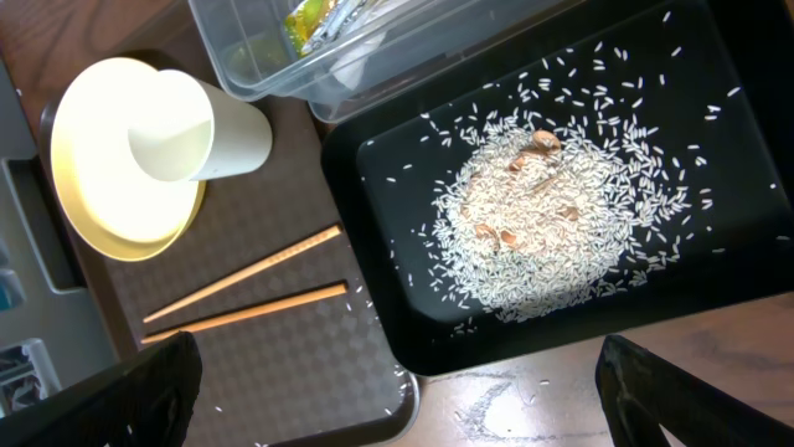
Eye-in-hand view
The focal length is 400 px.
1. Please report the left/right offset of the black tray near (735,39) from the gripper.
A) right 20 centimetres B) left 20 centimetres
A
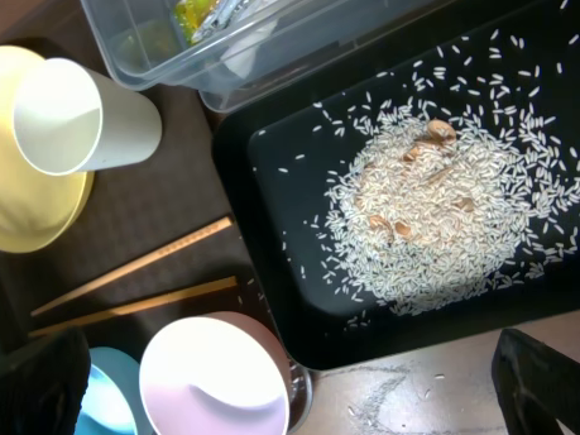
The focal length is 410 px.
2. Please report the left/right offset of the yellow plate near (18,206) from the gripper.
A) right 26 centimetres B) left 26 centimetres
B
